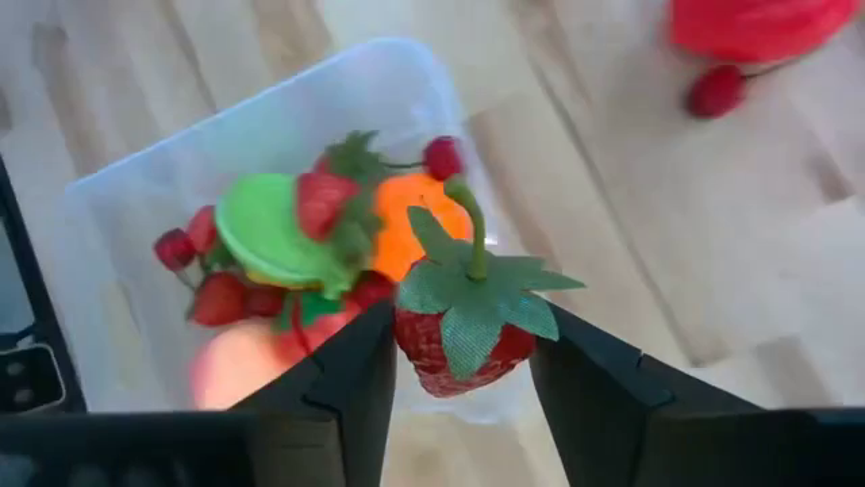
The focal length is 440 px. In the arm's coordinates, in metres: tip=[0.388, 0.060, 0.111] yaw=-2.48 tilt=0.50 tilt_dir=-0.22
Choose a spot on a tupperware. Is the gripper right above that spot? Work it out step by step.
Tupperware: pixel (393, 73)
Spot straight below the gripper: (474, 318)
Offset right in the picture ≈ -0.071 m
Offset up in the picture ≈ 0.114 m
Picture right, in the arm's axes = (cos(yaw), sin(yaw)) = (cos(-2.48), sin(-2.48)) = (-0.789, -0.614)
Picture up, in the arm's axes = (-sin(yaw), cos(yaw)) = (0.614, -0.789)
Move = offset right × picture right + offset up × picture up = -0.071 × (-0.789, -0.614) + 0.114 × (0.614, -0.789) = (0.126, -0.046) m
New position = tip + move = (0.388, 0.060) + (0.126, -0.046) = (0.514, 0.014) m
Distance to move = √(0.126² + (-0.046)²) = 0.134 m
Lined up (within 0.02 m)? 0.134 ≥ 0.02, so no
